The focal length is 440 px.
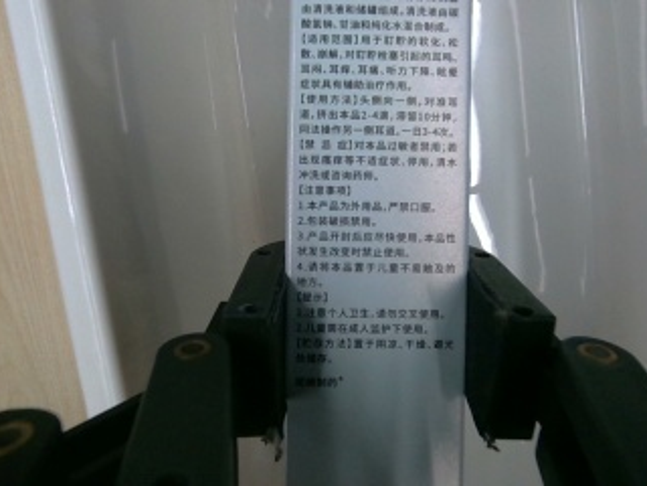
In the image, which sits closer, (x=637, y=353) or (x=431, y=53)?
(x=431, y=53)

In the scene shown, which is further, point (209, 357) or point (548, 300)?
point (548, 300)

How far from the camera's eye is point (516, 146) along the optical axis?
0.202 metres

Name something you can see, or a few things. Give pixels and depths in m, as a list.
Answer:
- silvery printed carton (379, 191): 0.086 m

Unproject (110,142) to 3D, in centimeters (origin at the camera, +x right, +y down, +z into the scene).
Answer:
(-9.8, -4.6, 20.1)

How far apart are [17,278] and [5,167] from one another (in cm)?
5.2

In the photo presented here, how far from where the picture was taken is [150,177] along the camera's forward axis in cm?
20.3

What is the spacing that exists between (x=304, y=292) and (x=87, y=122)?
0.168 meters

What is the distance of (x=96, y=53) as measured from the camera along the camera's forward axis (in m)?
0.197

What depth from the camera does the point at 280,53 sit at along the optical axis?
7.76 inches

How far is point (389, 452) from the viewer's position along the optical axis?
0.085 m

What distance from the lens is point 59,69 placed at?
0.197 meters

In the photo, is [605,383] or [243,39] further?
[243,39]

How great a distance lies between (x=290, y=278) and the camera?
0.282 ft

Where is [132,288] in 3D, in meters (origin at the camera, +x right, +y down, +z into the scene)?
(-0.091, 0.022, 0.208)

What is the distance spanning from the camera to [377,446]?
85 mm

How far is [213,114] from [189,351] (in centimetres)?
15.3

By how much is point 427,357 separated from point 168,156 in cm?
16.0
